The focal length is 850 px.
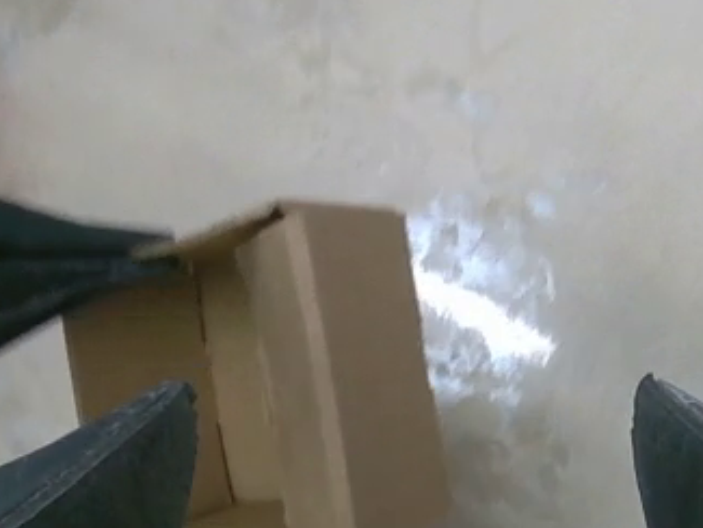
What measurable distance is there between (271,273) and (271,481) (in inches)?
4.31

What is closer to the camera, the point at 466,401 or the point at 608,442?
the point at 608,442

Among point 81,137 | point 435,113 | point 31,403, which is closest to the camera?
point 435,113

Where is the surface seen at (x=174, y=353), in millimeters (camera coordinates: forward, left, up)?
(336, 68, -35)

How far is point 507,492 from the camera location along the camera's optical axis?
384 millimetres

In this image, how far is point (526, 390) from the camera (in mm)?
396

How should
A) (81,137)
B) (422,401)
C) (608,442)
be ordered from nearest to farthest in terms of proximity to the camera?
(422,401) → (608,442) → (81,137)

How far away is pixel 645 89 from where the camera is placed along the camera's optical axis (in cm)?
42.1

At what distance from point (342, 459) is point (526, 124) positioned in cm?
26.1

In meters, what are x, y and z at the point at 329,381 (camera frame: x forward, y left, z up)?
(0.234, 0.006, -0.032)

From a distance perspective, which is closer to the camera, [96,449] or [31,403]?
[96,449]

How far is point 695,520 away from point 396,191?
0.356 meters

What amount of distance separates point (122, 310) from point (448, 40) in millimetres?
252

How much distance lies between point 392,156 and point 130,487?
0.363 meters

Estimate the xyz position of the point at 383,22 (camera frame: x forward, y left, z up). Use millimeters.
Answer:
(498, -20, 139)

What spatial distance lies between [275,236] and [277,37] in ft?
1.000

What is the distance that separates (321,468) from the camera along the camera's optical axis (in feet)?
0.779

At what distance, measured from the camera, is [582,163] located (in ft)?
1.384

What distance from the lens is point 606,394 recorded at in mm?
381

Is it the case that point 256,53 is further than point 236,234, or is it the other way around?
point 256,53

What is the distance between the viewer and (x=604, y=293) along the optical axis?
0.396 metres

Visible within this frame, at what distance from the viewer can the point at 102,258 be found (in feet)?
0.920

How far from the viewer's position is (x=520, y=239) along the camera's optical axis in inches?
16.61
